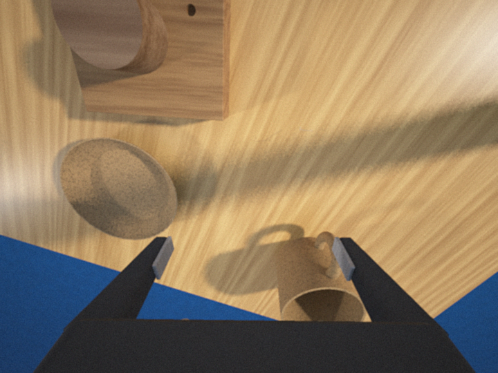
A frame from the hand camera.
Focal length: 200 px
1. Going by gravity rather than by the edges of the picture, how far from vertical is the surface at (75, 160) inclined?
37 degrees.
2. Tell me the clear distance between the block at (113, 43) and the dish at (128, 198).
0.8 inches.
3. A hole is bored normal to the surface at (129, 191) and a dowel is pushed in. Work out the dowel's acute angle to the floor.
90 degrees.
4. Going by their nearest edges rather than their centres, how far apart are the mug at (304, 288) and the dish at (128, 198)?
4.8 inches.
